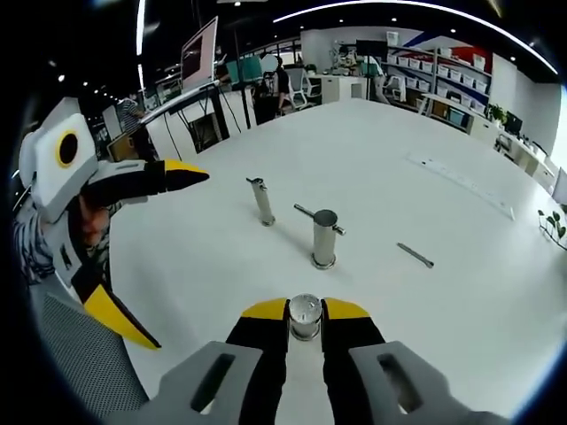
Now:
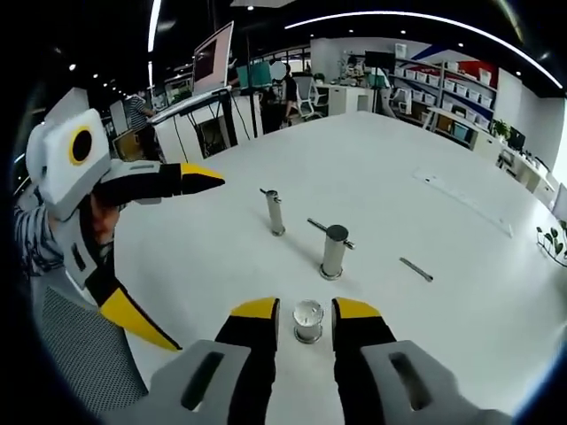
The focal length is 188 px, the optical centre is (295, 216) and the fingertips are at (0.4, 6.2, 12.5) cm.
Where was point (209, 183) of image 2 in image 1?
[194, 178]
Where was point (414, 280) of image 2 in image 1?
[413, 266]
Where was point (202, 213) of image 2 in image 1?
[192, 208]
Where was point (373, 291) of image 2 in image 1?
[368, 281]
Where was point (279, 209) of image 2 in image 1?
[266, 197]
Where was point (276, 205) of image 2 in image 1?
[263, 194]
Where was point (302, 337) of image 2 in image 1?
[299, 334]
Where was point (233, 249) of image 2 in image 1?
[223, 242]
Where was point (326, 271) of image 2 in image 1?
[318, 260]
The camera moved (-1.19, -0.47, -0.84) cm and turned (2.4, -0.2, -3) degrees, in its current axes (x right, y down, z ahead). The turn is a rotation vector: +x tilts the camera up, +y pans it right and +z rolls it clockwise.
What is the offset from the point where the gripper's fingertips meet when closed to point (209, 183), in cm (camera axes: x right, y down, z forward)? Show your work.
Match in image 1: (194, 178)
Lens distortion: too large to triangulate
Estimated depth ≈ 17.5 cm
Right of the camera ≈ -8.7 cm
Down from the camera ≈ -3.4 cm
Offset = (right, down, depth) - fingertips = (-8.7, -3.4, 17.5) - (0.4, 6.2, 12.5) = (-9.1, -9.6, 5.0) cm
Between the fingers? no
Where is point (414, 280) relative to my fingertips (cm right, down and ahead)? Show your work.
Match in image 1: (413, 266)
Lens distortion: too large to triangulate
Estimated depth ≈ 18.0 cm
Right of the camera ≈ 14.2 cm
Down from the camera ≈ 7.5 cm
Offset = (right, down, depth) - fingertips = (14.2, 7.5, 18.0) - (0.4, 6.2, 12.5) = (13.8, 1.3, 5.5) cm
Between the fingers? no
